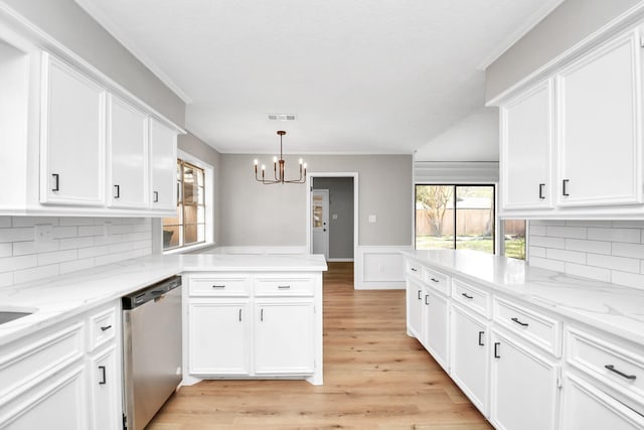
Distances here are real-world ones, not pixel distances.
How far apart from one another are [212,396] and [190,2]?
98.4 inches

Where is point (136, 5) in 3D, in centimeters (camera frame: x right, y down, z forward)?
(-102, -115, 183)

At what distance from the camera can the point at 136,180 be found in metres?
2.37

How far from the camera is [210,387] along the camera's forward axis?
8.17 feet

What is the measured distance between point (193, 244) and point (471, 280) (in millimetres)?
3889

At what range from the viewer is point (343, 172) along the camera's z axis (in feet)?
19.6

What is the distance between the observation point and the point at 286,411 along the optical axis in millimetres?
2197

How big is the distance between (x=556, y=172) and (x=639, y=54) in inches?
24.3

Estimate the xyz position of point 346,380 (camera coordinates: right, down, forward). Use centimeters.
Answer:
(19, 129, 262)

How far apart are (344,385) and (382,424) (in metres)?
0.52

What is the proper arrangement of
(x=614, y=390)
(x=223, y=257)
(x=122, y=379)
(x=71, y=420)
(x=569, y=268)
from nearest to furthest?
(x=614, y=390) < (x=71, y=420) < (x=122, y=379) < (x=569, y=268) < (x=223, y=257)

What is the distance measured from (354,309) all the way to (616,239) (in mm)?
3291

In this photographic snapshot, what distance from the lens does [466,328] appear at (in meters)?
2.20

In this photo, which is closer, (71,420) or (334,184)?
(71,420)

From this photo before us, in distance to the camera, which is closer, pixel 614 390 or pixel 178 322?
pixel 614 390

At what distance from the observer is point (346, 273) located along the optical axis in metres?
7.75

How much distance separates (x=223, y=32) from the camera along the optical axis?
2088 mm

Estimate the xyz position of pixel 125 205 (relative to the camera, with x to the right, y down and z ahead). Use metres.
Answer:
(-1.30, -0.06, 2.20)

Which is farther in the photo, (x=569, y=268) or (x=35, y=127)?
(x=569, y=268)

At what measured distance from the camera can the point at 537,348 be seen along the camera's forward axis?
153 centimetres

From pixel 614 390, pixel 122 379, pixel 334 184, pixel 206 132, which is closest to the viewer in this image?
pixel 614 390

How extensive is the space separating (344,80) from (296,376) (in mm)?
2420

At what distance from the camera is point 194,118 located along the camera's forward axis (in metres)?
3.89
